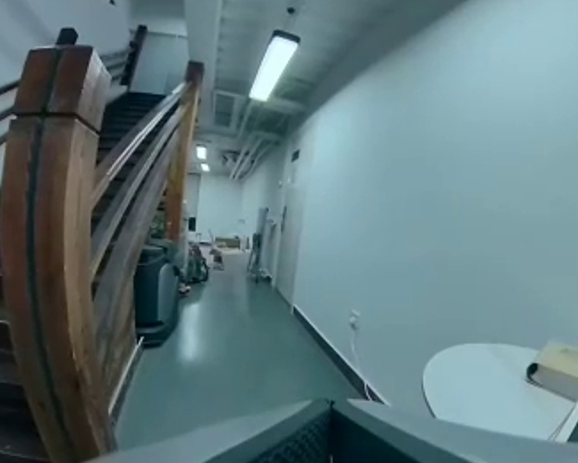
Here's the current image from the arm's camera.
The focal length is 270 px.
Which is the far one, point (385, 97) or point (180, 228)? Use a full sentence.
Of the two, point (385, 97) and point (180, 228), the farther is point (180, 228).

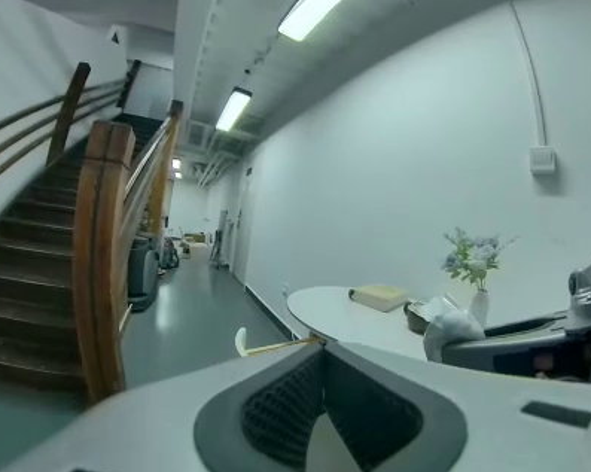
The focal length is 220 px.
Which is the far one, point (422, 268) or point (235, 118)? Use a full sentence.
Of the two, point (422, 268) and point (235, 118), the farther is point (235, 118).

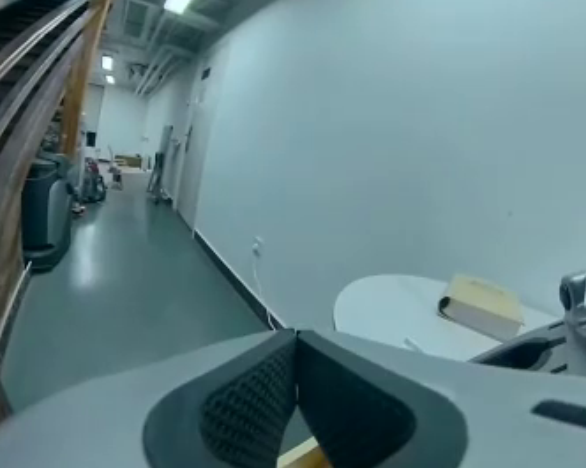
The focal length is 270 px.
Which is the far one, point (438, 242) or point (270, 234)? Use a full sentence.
Of the two, point (438, 242) and point (270, 234), the farther is point (270, 234).

